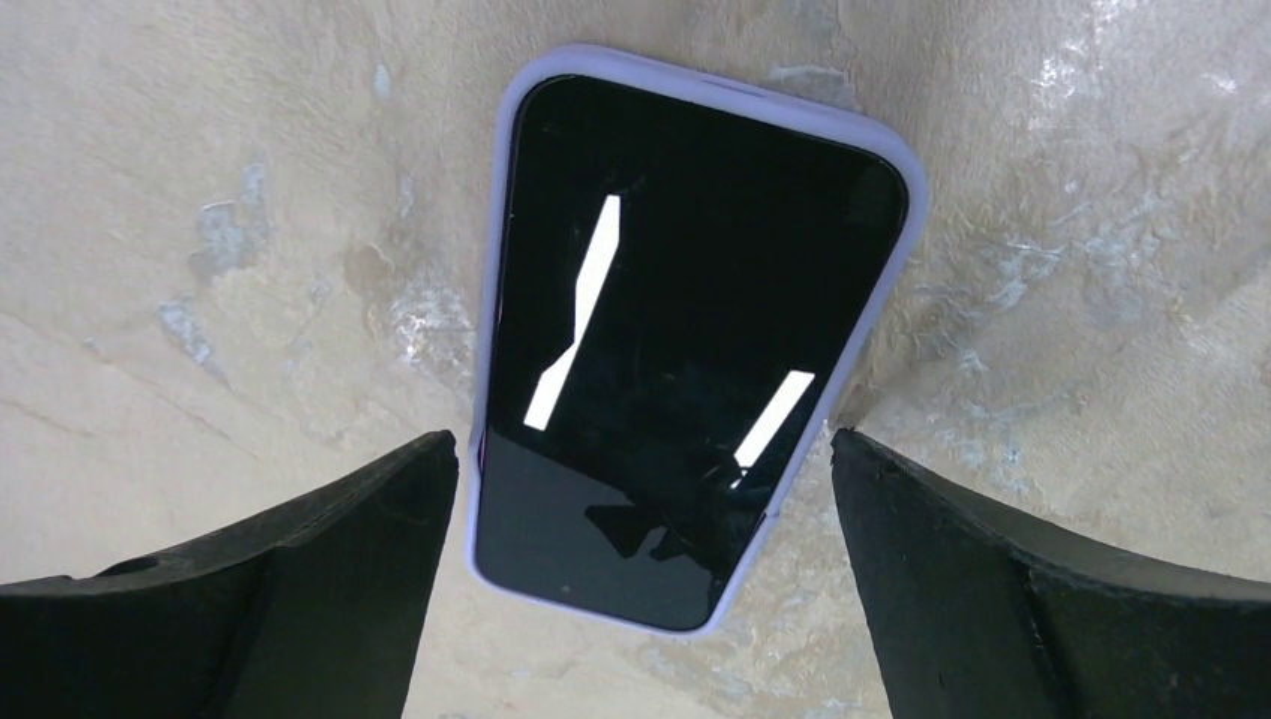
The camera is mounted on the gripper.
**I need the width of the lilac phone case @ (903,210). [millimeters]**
Close to 78 mm.

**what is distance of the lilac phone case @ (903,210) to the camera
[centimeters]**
About 11.3 cm from the camera.

